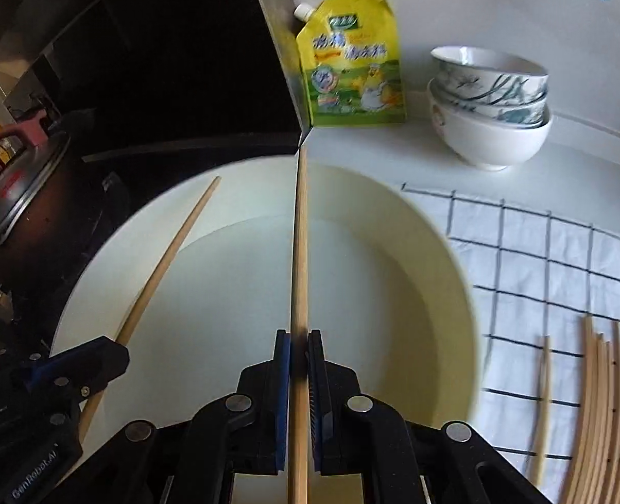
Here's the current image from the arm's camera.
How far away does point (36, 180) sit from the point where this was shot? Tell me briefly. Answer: The camera is 20.3 centimeters from point (36, 180).
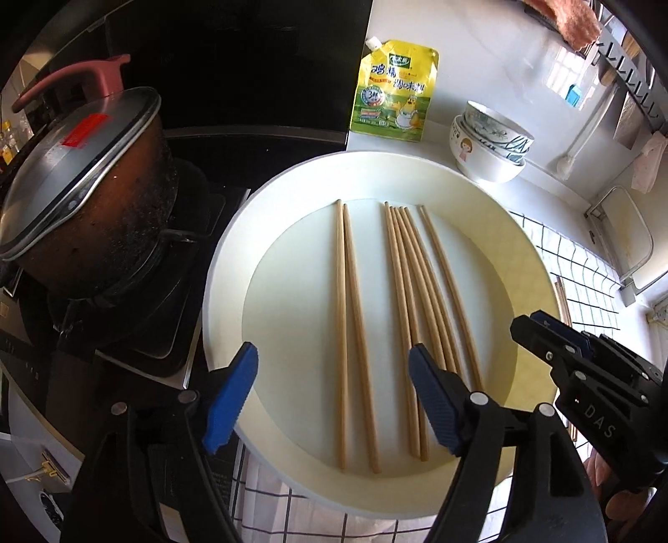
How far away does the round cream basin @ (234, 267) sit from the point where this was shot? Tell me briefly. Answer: The camera is 16.8 centimeters from the round cream basin @ (234, 267).
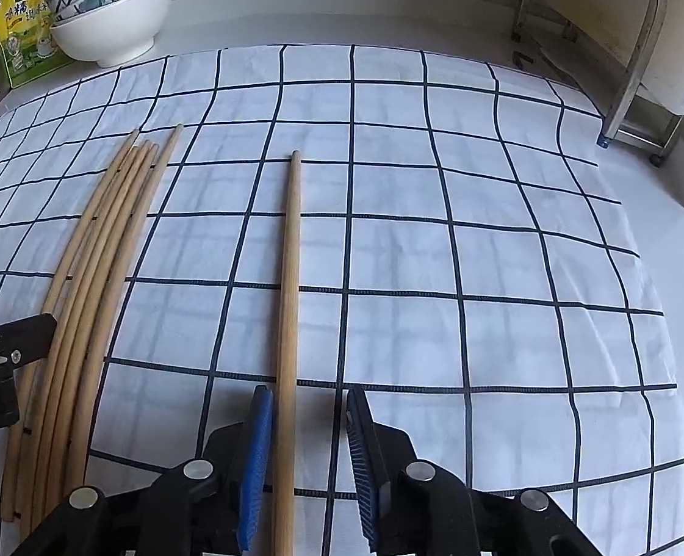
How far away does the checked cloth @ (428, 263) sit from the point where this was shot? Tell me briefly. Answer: The camera is 15.8 centimeters from the checked cloth @ (428, 263).
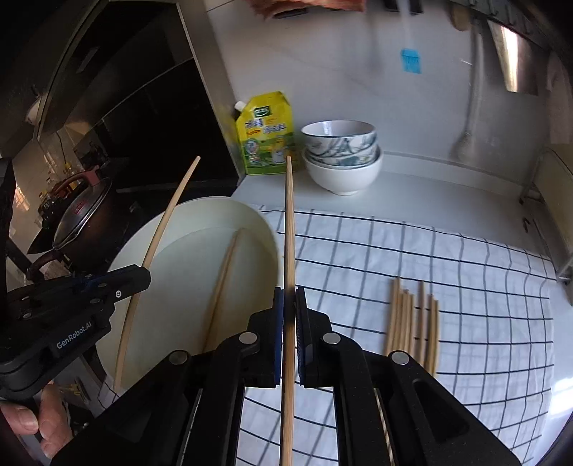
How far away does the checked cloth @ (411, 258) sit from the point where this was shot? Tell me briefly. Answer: The camera is 26.8 centimeters from the checked cloth @ (411, 258).
